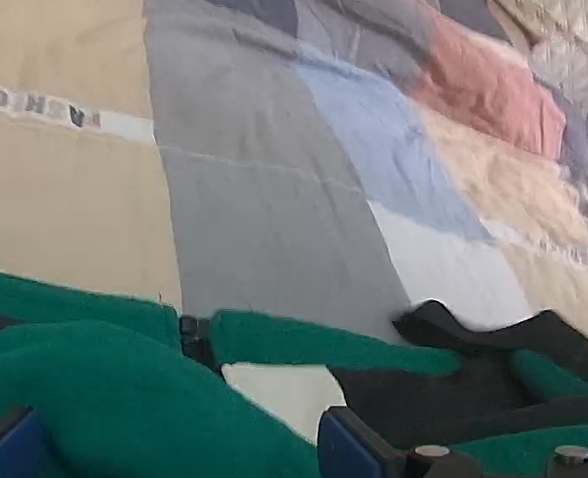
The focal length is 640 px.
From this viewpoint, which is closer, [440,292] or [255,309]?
[255,309]

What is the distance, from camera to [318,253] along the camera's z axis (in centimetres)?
39.1

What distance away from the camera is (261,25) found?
61.3 cm

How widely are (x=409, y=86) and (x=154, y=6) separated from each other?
1.043ft

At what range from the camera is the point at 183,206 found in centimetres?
35.8

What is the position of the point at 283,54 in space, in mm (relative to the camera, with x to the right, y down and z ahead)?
(-7, -178, 607)

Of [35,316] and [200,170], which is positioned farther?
[200,170]

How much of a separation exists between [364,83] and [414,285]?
324mm

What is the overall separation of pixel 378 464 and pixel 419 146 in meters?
0.558

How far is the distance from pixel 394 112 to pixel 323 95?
11.9cm

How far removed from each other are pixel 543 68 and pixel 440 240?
2.813 feet

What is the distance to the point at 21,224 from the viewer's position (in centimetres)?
28.8

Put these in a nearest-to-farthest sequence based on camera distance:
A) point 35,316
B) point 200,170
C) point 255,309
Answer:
1. point 35,316
2. point 255,309
3. point 200,170

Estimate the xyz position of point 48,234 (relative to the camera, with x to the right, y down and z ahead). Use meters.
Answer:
(-0.117, -0.003, 0.292)

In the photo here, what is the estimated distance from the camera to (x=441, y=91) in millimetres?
736

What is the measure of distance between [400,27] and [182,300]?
51.1cm

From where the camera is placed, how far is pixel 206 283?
31.8cm

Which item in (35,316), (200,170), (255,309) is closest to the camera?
(35,316)

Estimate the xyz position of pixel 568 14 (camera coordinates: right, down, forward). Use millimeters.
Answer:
(552, -435, 1127)

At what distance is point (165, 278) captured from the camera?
12.08 inches

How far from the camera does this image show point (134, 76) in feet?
1.475

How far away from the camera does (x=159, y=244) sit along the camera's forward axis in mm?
324

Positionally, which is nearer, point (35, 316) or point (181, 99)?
point (35, 316)
